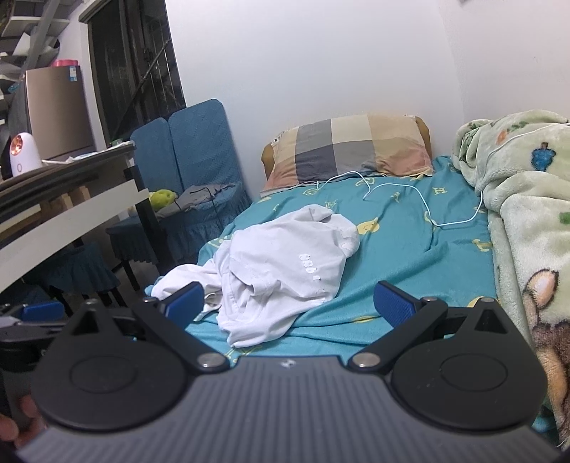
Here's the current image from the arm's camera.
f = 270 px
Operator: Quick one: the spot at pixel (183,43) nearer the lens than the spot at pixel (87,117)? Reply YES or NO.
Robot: YES
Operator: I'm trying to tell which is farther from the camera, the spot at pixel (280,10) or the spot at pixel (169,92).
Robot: spot at pixel (169,92)
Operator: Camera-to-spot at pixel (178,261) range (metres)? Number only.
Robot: 1.28
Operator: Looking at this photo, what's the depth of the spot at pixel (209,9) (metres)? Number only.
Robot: 1.17
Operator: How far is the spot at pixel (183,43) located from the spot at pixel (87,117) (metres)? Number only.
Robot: 1.09
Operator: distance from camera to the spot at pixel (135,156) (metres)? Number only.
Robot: 1.49
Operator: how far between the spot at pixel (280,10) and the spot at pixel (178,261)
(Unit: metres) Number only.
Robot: 1.47
